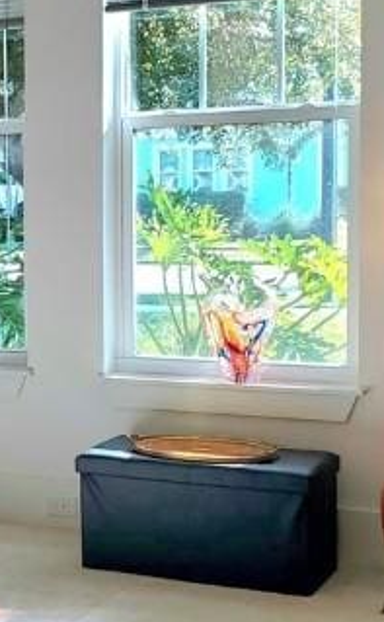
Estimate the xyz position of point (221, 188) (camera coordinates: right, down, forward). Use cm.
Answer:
(10, -42, 381)

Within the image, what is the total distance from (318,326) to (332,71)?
0.85m

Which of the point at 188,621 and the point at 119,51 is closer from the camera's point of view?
the point at 188,621

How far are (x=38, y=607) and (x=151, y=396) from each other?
0.87 metres

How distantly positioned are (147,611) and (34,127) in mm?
1712

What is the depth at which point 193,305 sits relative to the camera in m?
3.92

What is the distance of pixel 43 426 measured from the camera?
4093 millimetres

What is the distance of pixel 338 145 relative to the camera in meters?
3.65

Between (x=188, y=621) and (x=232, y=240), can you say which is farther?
(x=232, y=240)

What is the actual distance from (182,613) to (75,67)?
6.07ft

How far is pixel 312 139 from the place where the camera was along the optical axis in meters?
3.68

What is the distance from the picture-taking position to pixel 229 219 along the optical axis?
3.82 m

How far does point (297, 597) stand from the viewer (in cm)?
341

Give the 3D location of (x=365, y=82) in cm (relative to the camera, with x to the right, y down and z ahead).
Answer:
(55, -72, 349)

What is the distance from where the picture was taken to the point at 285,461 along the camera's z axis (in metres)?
3.50

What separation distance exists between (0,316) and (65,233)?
48 centimetres

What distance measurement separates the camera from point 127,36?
384cm

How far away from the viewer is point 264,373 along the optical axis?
3.81 meters

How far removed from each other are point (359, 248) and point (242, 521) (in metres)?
0.92

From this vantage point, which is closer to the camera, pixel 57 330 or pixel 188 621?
pixel 188 621

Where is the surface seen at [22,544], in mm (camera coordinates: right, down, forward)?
(-583, 793, 3887)
